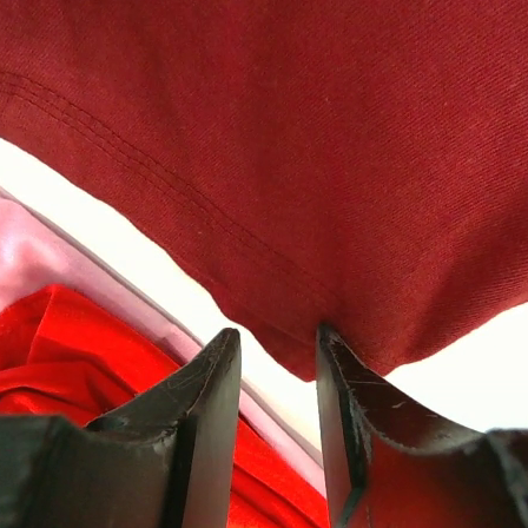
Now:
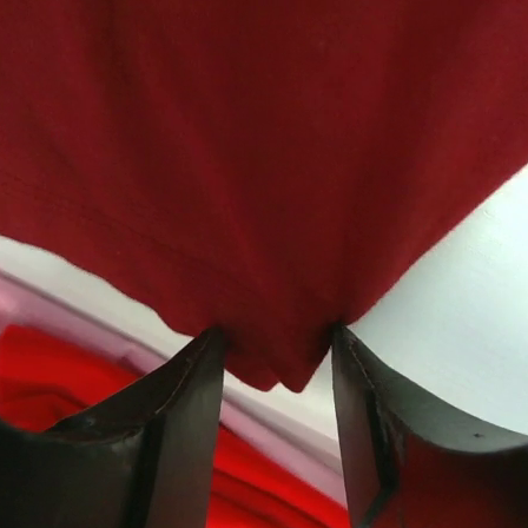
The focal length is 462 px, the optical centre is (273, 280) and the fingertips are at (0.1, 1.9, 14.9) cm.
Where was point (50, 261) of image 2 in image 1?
[118, 224]
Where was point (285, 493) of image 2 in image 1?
[290, 493]
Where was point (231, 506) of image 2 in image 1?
[247, 505]
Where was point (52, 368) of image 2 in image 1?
[94, 337]
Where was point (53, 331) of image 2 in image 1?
[99, 299]
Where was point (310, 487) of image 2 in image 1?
[309, 486]
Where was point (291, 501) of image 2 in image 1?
[295, 502]
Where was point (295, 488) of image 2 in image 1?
[297, 488]
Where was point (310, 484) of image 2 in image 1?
[309, 484]
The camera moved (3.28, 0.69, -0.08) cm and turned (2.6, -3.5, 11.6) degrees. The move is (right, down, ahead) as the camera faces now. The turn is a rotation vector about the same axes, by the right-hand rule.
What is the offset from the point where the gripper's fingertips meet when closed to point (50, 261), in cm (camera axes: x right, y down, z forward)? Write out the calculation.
Same point in image 1: (118, 224)
Lens distortion: small
With the camera's turn undone = (118, 224) rotated by (-2.6, 3.5, -11.6) degrees = (143, 275)
Parallax in x = 143 - 50 = 93 px
Pixels from centre = 143 - 273 = -130 px
Depth = (focal length * move right - pixels from centre * move ahead) / parallax = (462 * 3.28 - (-130) * (-0.08)) / 93 = (1515.36 - 10.4) / 93 = 1504.96 / 93 = 16.2 cm
Right of the camera = (x - centre x) * depth / focal length = (50 - 273) * 16.2 / 462 = -7.8 cm
Down from the camera = (y - centre y) * depth / focal length = (261 - 280) * 16.2 / 462 = -0.7 cm
From the fingertips = (right, down, depth) - fingertips = (-7.8, -0.7, 16.2) - (0.1, 1.9, 14.9) = (-7.9, -2.6, 1.3) cm
Is that point where the fingertips would close? no
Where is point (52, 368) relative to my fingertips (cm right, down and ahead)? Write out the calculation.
Same point in image 1: (94, 337)
Lens distortion: small
With the camera's turn undone = (94, 337) rotated by (-2.6, 3.5, -11.6) degrees = (141, 389)
Parallax in x = 141 - 52 = 89 px
Pixels from centre = 141 - 273 = -132 px
Depth = (focal length * move right - pixels from centre * move ahead) / parallax = (462 * 3.28 - (-132) * (-0.08)) / 89 = (1515.36 - 10.56) / 89 = 1504.8 / 89 = 16.9 cm
Right of the camera = (x - centre x) * depth / focal length = (52 - 273) * 16.9 / 462 = -8.1 cm
Down from the camera = (y - centre y) * depth / focal length = (368 - 280) * 16.9 / 462 = 3.2 cm
From the fingertips = (right, down, depth) - fingertips = (-8.1, 3.2, 16.9) - (0.1, 1.9, 14.9) = (-8.2, 1.3, 2.0) cm
Is that point where the fingertips would close? no
